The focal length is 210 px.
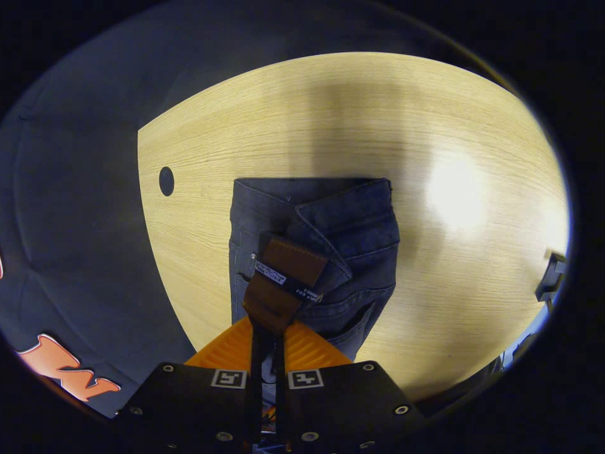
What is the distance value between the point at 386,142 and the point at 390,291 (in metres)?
0.148

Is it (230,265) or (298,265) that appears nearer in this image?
(298,265)

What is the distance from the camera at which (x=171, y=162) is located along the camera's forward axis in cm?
27.1

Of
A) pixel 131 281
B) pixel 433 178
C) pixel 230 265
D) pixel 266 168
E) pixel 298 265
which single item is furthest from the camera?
pixel 131 281

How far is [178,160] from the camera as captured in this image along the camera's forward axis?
26.2 centimetres

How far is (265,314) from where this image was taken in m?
0.114

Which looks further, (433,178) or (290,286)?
(433,178)

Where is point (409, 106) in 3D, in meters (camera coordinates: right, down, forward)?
(0.100, -0.117, 0.128)

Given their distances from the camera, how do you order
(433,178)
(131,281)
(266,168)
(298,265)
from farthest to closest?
(131,281) → (266,168) → (433,178) → (298,265)

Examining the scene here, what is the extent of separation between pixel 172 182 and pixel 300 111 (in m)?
0.250

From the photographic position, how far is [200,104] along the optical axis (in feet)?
0.707

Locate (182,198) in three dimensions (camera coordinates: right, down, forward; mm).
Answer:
(-189, -54, 279)

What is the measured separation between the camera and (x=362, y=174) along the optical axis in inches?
6.59

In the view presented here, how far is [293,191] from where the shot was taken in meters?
0.192

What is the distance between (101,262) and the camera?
0.261 m

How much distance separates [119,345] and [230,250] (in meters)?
0.473

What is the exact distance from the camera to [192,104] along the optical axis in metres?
0.222

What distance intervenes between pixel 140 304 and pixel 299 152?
521 mm

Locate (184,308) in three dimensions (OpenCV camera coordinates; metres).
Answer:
(-0.280, 0.231, 0.398)

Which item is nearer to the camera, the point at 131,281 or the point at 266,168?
the point at 266,168

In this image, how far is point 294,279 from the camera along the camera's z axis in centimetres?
10.8

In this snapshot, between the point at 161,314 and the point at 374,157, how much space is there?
601mm

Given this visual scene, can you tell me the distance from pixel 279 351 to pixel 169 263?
1.273 ft
